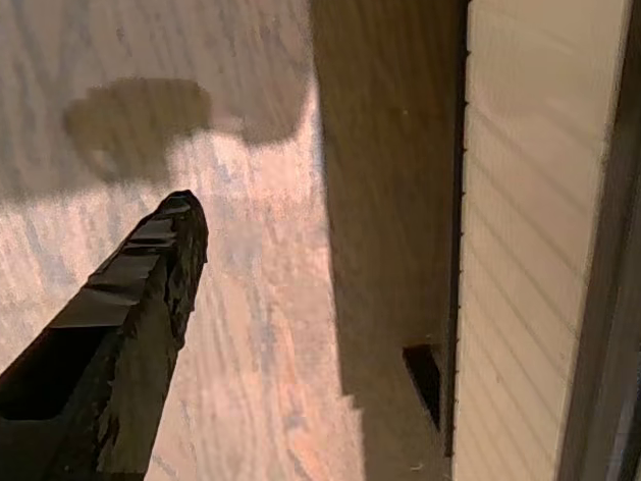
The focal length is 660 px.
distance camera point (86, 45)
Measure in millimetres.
360 millimetres
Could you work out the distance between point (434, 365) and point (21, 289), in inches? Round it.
11 inches
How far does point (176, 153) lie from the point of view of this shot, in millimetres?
394 millimetres
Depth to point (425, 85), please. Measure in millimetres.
400 millimetres
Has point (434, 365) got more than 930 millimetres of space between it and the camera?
Nope
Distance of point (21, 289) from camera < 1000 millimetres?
Yep
